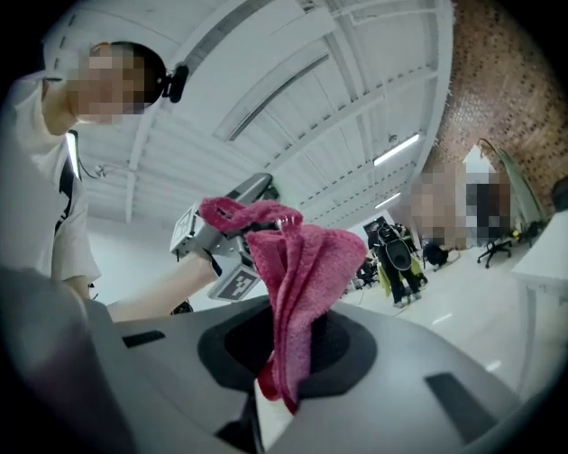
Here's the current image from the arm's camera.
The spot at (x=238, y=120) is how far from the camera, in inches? About 46.3in
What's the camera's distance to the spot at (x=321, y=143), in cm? About 210.5cm
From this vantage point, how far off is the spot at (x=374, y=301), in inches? About 93.9in
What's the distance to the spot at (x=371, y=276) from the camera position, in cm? About 393.0cm
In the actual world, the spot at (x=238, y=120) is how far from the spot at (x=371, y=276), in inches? About 204.8in
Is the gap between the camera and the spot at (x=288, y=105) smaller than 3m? Yes
